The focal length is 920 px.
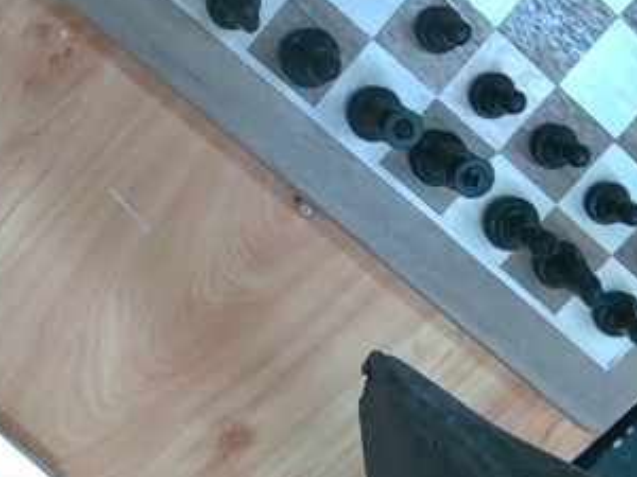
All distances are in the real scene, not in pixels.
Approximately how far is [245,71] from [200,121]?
3.5cm

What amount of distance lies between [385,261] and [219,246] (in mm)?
62

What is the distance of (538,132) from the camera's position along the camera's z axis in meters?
0.337

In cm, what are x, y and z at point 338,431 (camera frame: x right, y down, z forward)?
(0.7, 8.0, 38.3)

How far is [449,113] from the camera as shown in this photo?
331mm

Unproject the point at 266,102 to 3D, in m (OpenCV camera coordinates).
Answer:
(-0.019, -0.046, 0.316)

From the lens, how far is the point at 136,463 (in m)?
0.368

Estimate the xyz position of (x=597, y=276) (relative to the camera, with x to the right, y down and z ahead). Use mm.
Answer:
(101, 15, 360)

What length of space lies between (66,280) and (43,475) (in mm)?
81

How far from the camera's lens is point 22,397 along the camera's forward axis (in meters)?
0.349

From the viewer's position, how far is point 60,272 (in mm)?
340

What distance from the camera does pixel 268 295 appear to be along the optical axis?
1.184 ft

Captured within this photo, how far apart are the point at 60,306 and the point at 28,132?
0.223 ft

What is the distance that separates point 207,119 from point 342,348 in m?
0.107

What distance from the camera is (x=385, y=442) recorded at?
0.438 feet

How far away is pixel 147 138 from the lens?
1.098ft

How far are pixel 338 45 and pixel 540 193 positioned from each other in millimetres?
93

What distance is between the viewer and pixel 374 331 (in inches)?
14.76
